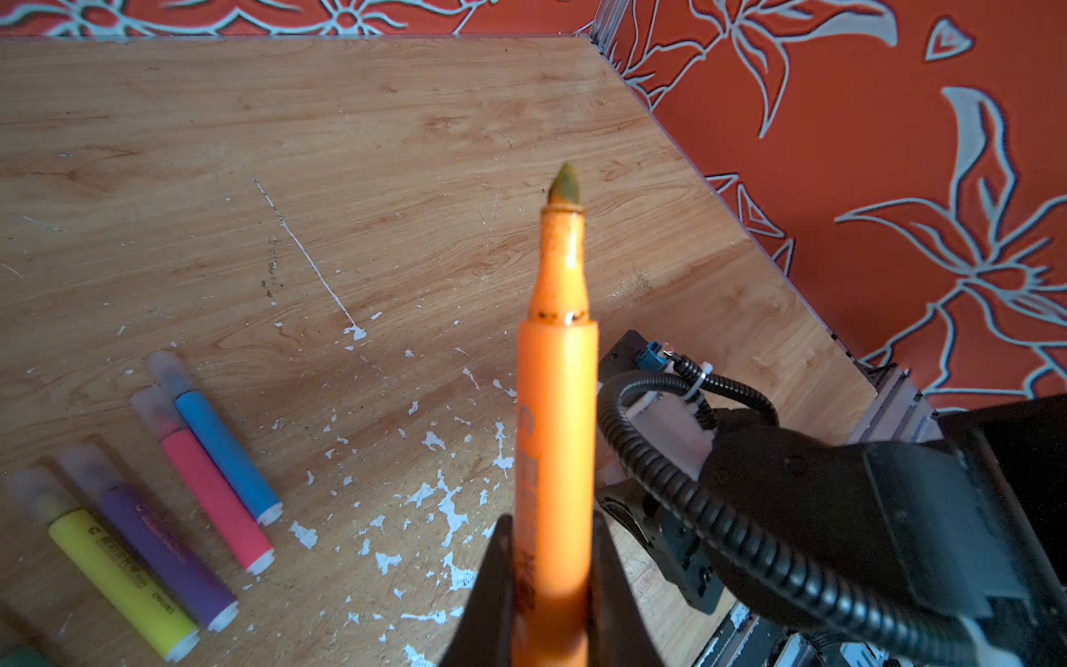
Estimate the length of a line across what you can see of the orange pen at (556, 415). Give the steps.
True span ~ 1.5 cm
Endpoints: (517, 414), (595, 417)
Apparent span = sqrt((595 - 517)**2 + (417 - 414)**2) = 78 px
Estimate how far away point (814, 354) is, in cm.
49.6
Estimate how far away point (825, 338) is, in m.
0.520
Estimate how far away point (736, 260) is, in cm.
53.2
